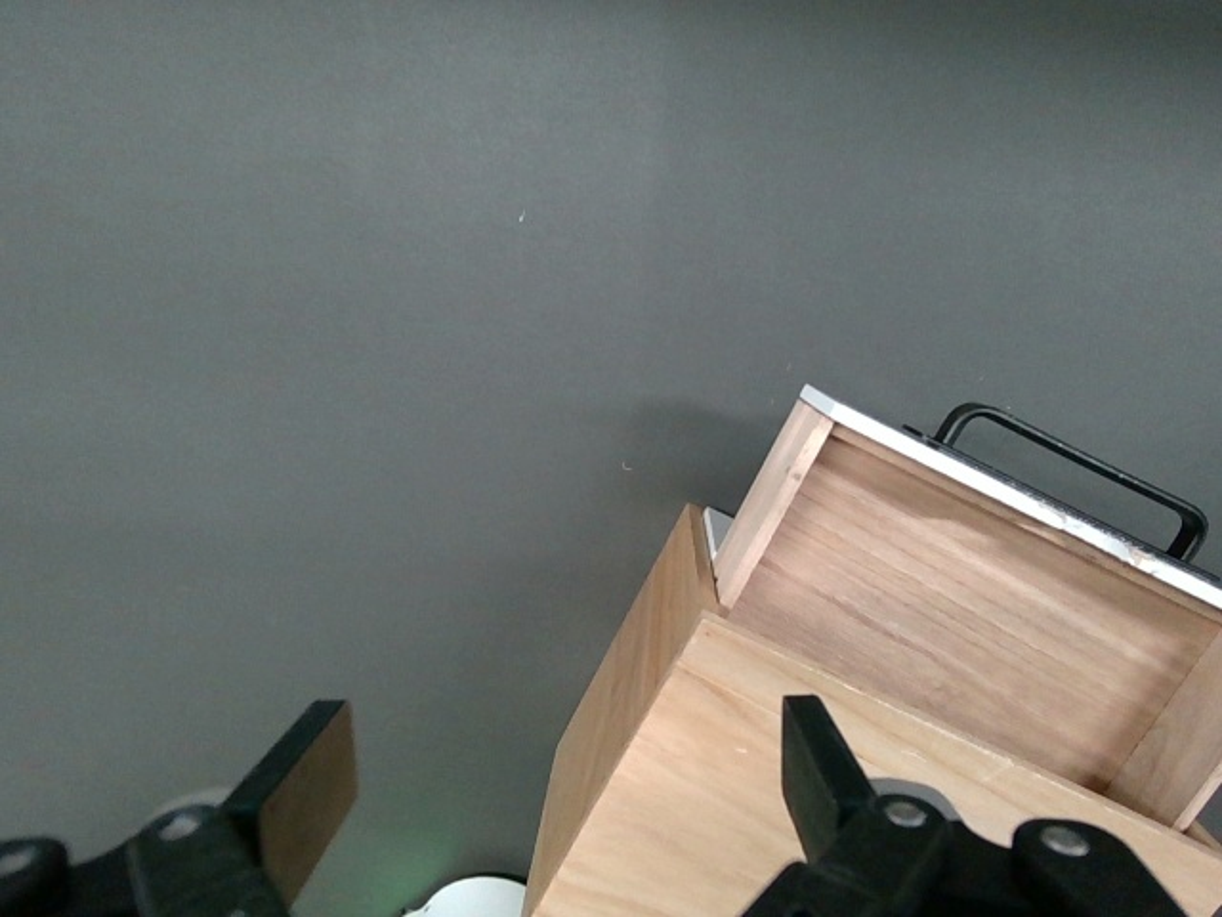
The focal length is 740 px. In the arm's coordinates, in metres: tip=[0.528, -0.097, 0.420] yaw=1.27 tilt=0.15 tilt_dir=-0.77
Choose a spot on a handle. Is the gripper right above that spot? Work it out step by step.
Handle: pixel (1194, 524)
Going straight down, the gripper lands at: (640, 426)
Error right in the picture ≈ 0.326 m
Error up in the picture ≈ -0.035 m
Picture right, in the arm's axes = (cos(yaw), sin(yaw)) = (cos(1.27), sin(1.27)) = (0.296, 0.955)
Picture up, in the arm's axes = (-sin(yaw), cos(yaw)) = (-0.955, 0.296)
Move = error right × picture right + error up × picture up = 0.326 × (0.296, 0.955) + (-0.035) × (-0.955, 0.296) = (0.130, 0.301) m
Goal = tip + move = (0.528, -0.097) + (0.130, 0.301) = (0.658, 0.204) m
Distance to move = √(0.130² + 0.301²) = 0.328 m
Lined up (within 0.02 m)? 0.328 ≥ 0.02, so no
